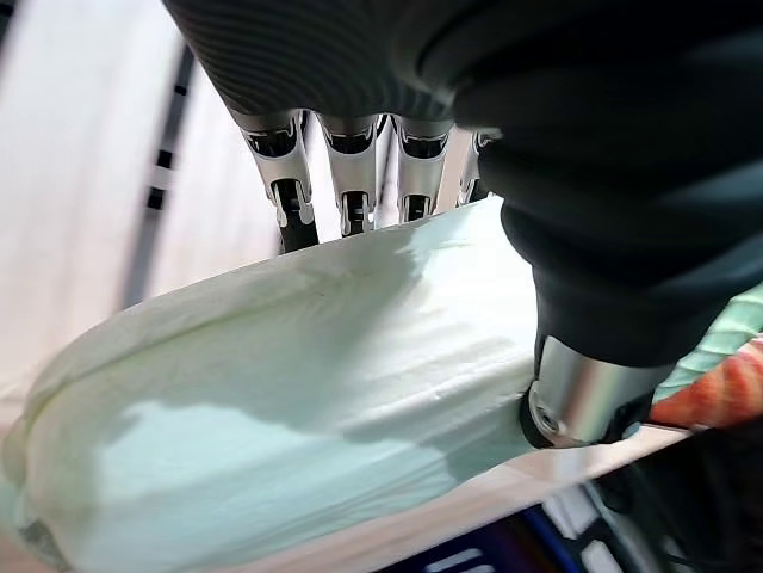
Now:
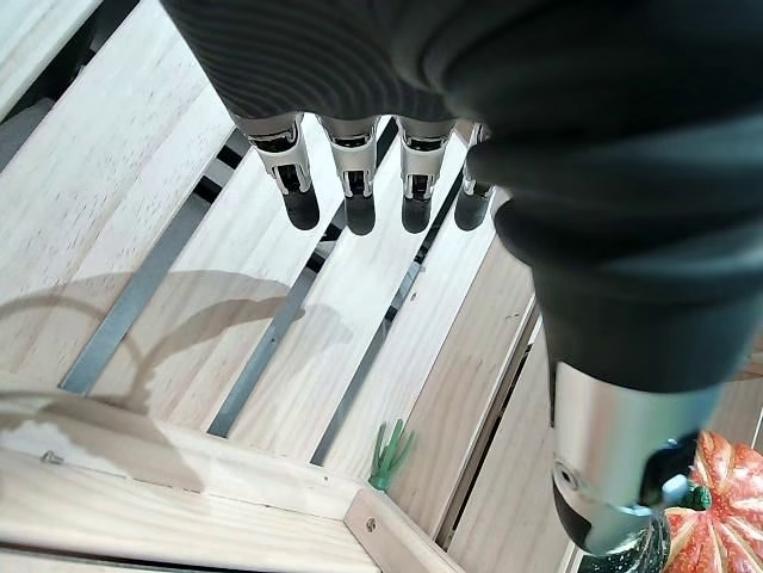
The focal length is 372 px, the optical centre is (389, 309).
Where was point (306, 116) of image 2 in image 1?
hidden
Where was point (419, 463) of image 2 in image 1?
hidden
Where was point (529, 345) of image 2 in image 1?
hidden
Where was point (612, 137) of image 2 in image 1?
on the gripper
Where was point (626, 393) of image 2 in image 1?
on the gripper
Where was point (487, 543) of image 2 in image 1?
hidden
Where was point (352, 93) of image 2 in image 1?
on the gripper
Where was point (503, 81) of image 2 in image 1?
on the gripper
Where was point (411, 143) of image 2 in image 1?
on the gripper
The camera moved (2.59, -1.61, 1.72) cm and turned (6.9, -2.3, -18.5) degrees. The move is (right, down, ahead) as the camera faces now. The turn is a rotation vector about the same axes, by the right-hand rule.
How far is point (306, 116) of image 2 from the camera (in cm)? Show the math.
Match in image 1: hidden, so can't triangulate
Estimated depth ≈ 22.8 cm
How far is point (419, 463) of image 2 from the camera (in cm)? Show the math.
Match in image 1: hidden, so can't triangulate
Estimated depth ≈ 28.2 cm
